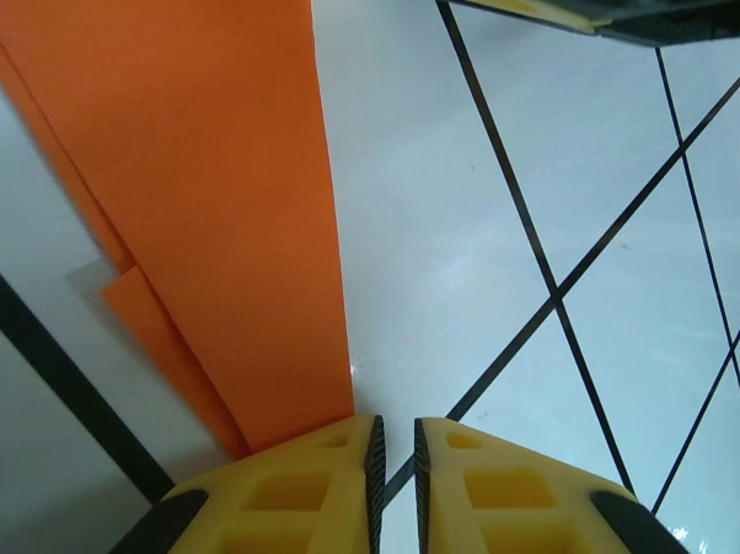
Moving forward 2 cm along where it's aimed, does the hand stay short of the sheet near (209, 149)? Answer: no
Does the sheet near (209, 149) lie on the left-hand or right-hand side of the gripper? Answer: left
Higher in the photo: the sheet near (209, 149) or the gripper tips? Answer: the sheet near (209, 149)
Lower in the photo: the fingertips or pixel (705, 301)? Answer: the fingertips
